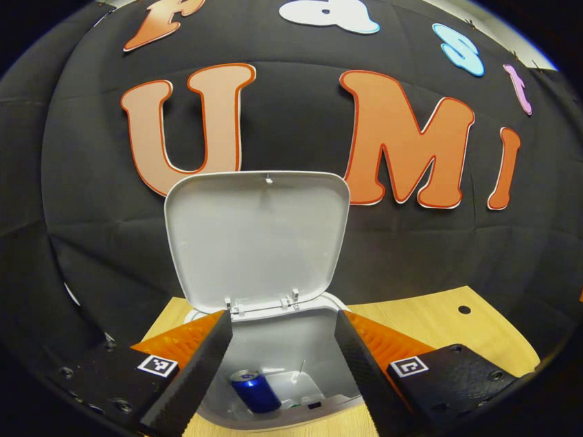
Distance of the table @ (446, 321) from the lens? No need to be exact. Reply in plain English. The table @ (446, 321) sits 500mm from the camera.
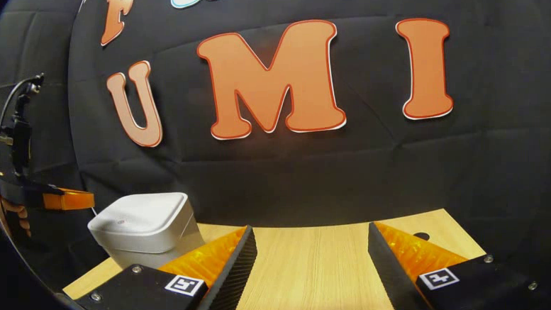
Distance of point (183, 179) from the lens? No need to be exact. Reply in plain English. Point (183, 179) sits 704mm from the camera.
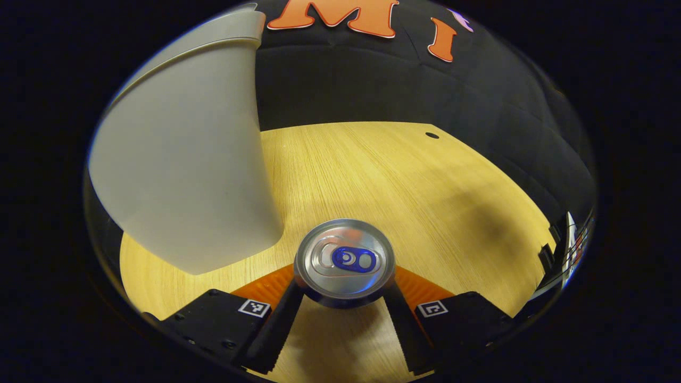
Distance of the pop can @ (345, 260) from the lens? No need to be exact. Reply in plain English. The pop can @ (345, 260) sits 99mm from the camera.
